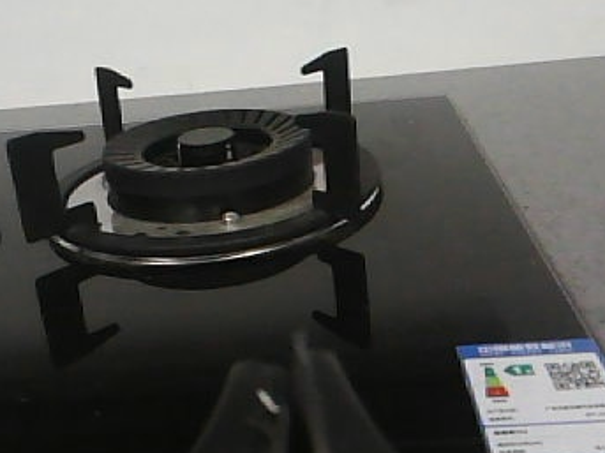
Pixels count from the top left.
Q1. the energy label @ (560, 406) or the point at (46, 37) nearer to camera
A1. Closer: the energy label @ (560, 406)

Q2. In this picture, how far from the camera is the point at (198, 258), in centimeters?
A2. That's 38.3 centimeters.

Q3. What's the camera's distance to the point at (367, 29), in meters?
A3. Depth: 0.713 meters.

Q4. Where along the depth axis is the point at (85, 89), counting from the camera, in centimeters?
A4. About 72.9 centimeters.

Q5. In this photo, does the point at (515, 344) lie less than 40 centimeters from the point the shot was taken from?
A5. Yes.

